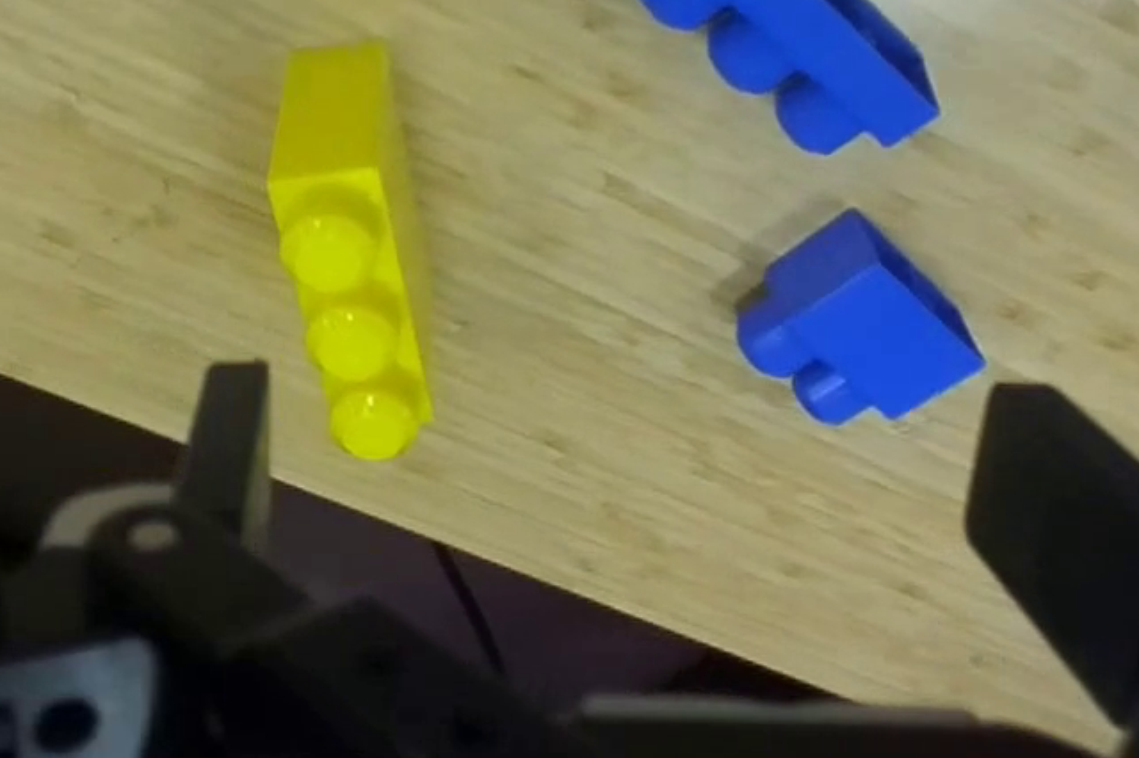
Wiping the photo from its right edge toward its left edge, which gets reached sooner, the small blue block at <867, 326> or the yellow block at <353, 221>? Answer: the small blue block
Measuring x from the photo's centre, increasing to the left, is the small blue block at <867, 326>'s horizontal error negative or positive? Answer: negative
